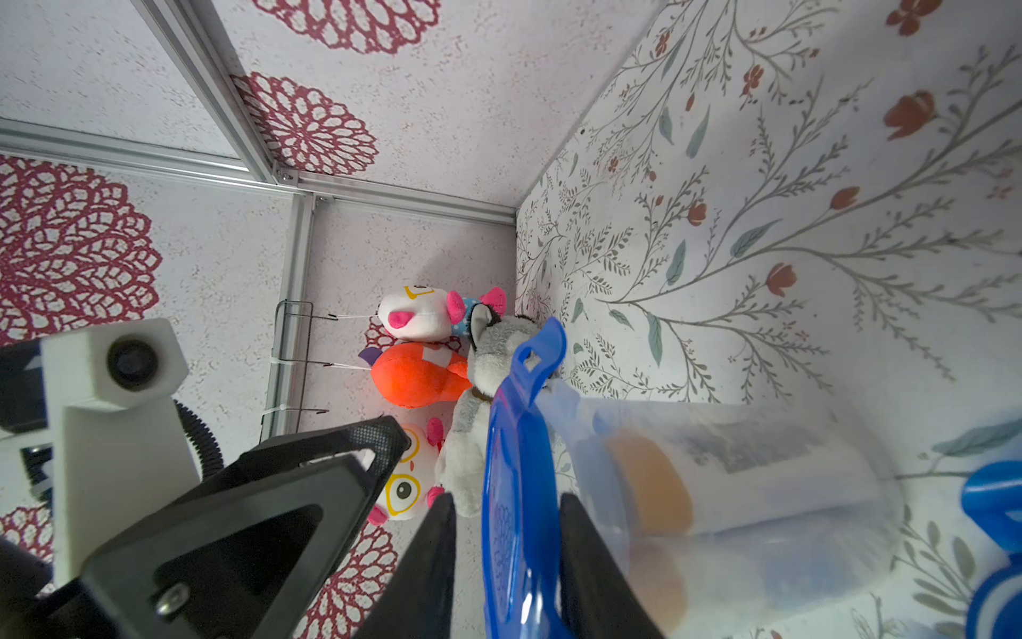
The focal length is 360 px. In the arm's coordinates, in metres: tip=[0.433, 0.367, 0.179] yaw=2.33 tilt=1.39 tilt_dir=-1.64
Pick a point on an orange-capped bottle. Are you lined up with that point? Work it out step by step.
Orange-capped bottle: pixel (746, 469)
Going straight down, the gripper lands at: (763, 507)
Gap right in the picture ≈ -0.004 m
Gap up in the picture ≈ 0.011 m
Picture right, in the arm's axes = (cos(yaw), sin(yaw)) = (cos(2.33), sin(2.33)) = (-0.688, 0.725)
Picture up, in the arm's axes = (-sin(yaw), cos(yaw)) = (-0.725, -0.688)
Move = gap right × picture right + gap up × picture up = -0.004 × (-0.688, 0.725) + 0.011 × (-0.725, -0.688) = (-0.005, -0.010) m
Goal = tip + move = (0.433, 0.367) + (-0.005, -0.010) = (0.428, 0.357) m
Distance to move = √((-0.005)² + (-0.010)²) = 0.011 m
Lined up (within 0.02 m)? 0.011 < 0.02, so yes
